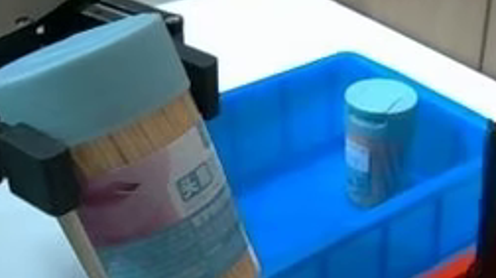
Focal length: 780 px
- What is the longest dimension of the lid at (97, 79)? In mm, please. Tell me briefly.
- Probably 45 millimetres.
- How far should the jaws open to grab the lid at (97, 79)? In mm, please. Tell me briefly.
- Roughly 27 millimetres.
